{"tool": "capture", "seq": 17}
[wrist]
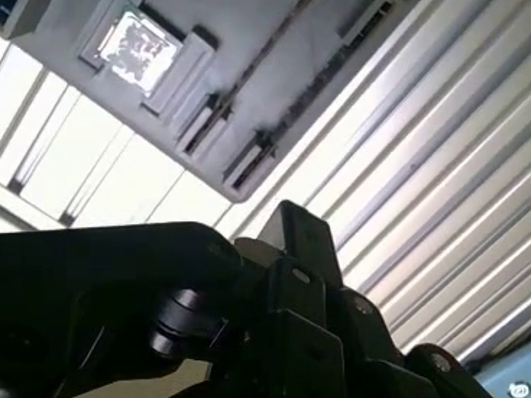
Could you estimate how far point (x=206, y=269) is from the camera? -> 0.106 meters
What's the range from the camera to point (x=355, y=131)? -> 0.365 meters
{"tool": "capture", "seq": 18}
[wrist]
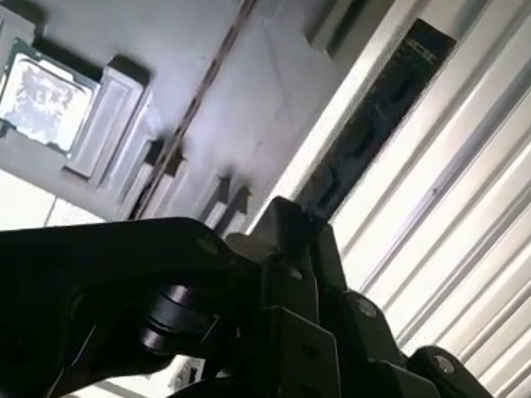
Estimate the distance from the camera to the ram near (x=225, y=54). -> 0.248 meters
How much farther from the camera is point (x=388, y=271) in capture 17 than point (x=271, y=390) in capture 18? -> 0.329 meters
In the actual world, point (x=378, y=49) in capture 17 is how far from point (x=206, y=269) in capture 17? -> 0.272 meters
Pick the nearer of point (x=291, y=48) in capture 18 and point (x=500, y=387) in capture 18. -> Point (x=291, y=48) in capture 18
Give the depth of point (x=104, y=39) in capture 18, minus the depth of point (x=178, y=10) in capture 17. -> -0.087 meters
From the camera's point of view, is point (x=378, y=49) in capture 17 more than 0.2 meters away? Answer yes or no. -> Yes
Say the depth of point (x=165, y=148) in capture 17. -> 0.364 meters
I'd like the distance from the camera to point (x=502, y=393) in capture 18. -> 0.335 meters
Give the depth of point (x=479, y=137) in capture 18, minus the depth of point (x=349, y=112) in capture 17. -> -0.091 meters
